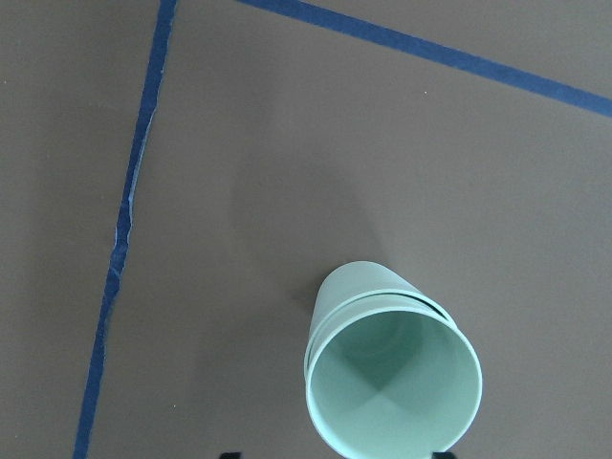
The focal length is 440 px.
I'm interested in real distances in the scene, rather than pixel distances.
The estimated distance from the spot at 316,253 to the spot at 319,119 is 8 centimetres.
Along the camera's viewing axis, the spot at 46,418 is 30 centimetres out.
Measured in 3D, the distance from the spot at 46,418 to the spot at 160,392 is 8 centimetres.
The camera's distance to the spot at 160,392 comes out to 30 centimetres.
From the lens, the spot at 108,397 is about 30 centimetres away.
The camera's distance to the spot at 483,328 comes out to 29 centimetres.
